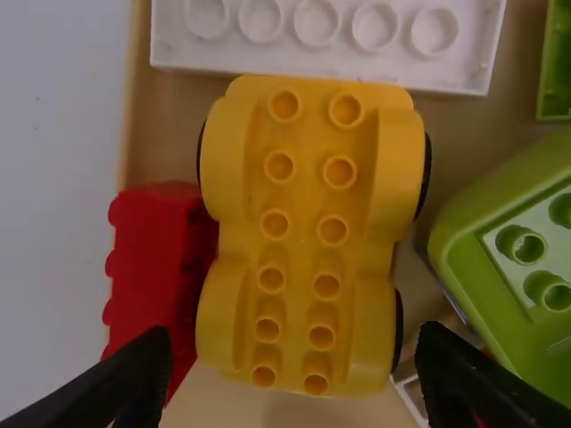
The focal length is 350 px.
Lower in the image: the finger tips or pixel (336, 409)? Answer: Pixel (336, 409).
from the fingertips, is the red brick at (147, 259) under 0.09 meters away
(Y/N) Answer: Y.
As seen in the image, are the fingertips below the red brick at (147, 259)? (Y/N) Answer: Y.
